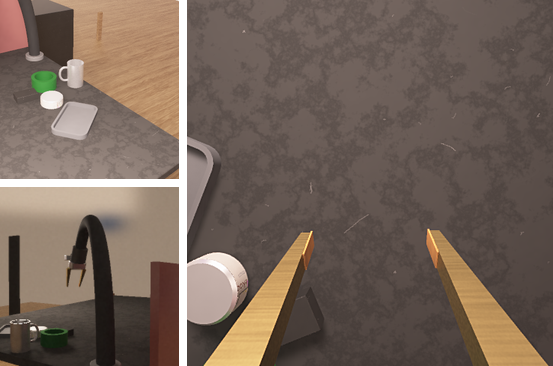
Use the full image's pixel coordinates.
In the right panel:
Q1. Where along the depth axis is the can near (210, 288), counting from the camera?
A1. 11.8 inches

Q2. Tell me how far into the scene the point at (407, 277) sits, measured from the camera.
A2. 13.1 inches

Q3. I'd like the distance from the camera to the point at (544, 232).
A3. 12.9 inches

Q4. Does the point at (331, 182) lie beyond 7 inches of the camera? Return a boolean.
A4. True

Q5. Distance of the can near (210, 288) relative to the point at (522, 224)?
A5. 16.1 inches

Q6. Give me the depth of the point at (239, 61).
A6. 13.0 inches

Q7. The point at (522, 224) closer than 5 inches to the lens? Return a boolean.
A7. False

